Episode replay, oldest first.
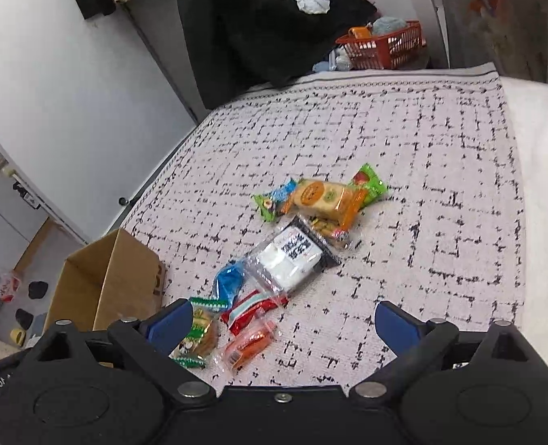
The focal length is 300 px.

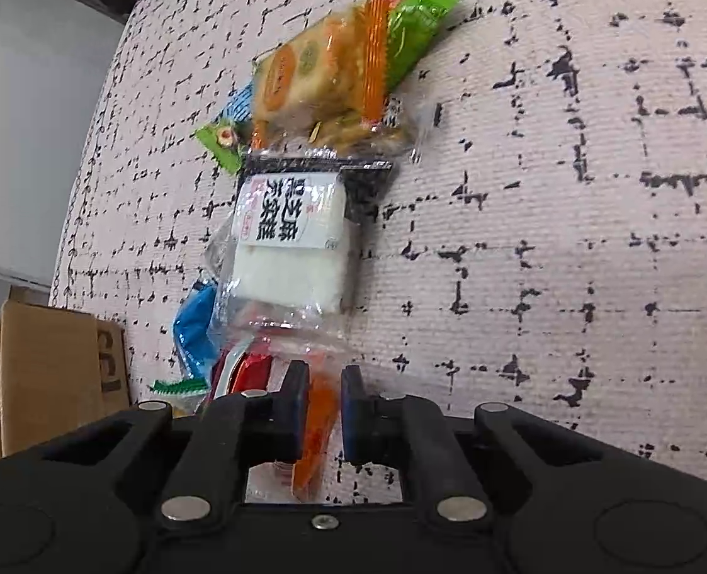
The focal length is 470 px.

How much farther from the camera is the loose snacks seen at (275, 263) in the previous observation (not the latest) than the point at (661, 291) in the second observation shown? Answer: 18cm
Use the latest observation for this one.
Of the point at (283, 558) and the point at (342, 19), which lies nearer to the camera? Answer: the point at (283, 558)
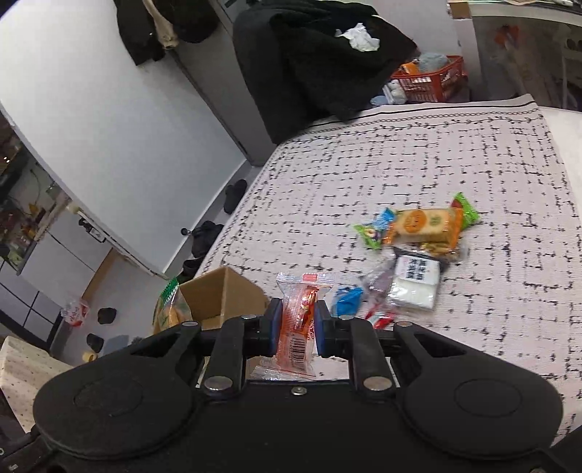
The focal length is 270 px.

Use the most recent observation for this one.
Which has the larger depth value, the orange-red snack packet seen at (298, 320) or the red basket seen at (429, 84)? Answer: the red basket
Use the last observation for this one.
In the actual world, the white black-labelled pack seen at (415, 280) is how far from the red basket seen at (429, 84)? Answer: approx. 46cm
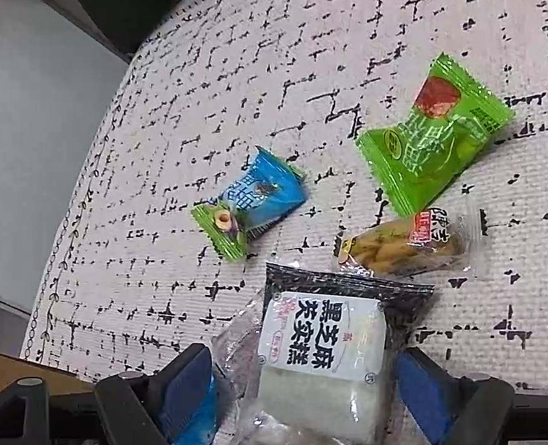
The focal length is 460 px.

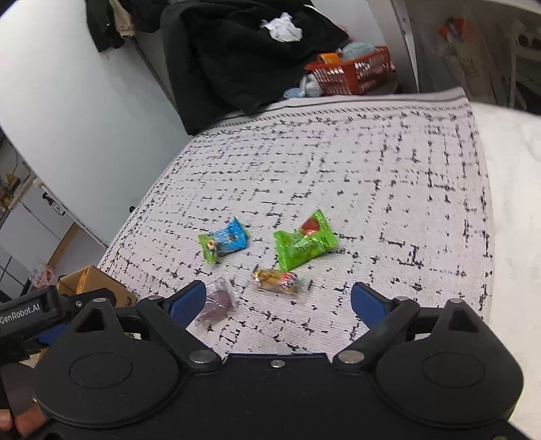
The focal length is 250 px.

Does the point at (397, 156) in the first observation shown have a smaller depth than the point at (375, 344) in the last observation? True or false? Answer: false
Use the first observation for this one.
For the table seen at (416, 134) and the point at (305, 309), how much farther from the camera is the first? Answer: approx. 9cm
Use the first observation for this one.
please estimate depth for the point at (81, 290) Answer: approx. 40cm
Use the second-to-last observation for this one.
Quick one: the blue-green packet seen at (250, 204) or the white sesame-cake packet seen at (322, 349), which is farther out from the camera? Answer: the blue-green packet
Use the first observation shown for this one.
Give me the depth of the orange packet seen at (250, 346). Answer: approx. 26cm
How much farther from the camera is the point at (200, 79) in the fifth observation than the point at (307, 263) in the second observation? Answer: 31cm
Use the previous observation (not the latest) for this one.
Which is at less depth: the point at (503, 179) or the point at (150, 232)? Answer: the point at (503, 179)
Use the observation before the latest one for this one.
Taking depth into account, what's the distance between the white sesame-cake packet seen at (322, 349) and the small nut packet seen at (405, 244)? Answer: approx. 5cm
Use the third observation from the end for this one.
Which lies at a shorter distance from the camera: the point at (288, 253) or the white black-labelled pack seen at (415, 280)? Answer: the white black-labelled pack seen at (415, 280)
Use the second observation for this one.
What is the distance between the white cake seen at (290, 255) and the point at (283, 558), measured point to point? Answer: approx. 13cm
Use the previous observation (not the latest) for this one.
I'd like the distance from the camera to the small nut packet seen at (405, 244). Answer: approx. 16cm
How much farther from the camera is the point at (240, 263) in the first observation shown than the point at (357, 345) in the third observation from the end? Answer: 26cm
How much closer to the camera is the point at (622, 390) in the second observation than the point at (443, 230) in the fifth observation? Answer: 9cm
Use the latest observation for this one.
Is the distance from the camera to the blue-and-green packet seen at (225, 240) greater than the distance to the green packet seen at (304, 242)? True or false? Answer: true
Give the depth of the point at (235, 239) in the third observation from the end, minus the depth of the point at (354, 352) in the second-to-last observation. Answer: 37cm
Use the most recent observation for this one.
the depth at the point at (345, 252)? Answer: approx. 24cm
